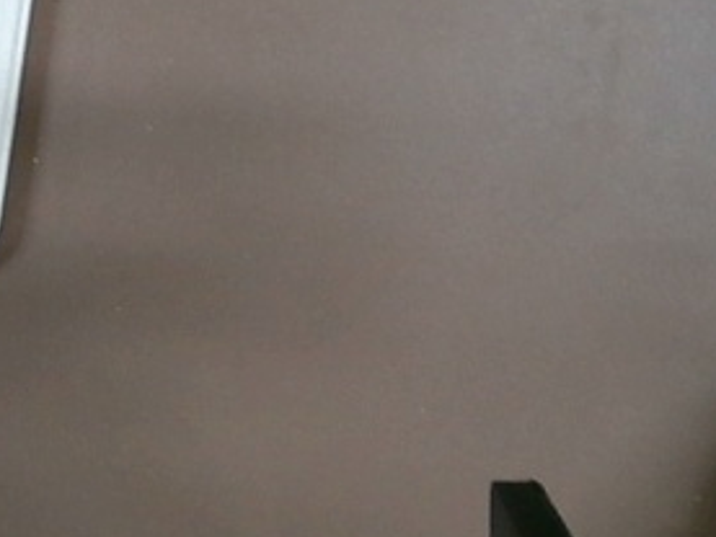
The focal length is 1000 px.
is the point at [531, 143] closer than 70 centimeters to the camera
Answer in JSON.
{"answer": true}
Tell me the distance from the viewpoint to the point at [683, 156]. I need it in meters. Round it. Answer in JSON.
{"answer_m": 0.44}
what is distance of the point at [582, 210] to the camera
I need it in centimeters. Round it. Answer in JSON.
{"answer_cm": 44}
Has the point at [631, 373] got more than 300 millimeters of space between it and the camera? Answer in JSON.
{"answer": true}
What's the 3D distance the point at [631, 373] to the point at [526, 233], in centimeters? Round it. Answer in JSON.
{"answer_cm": 8}
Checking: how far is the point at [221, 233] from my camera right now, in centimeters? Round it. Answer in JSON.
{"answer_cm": 44}
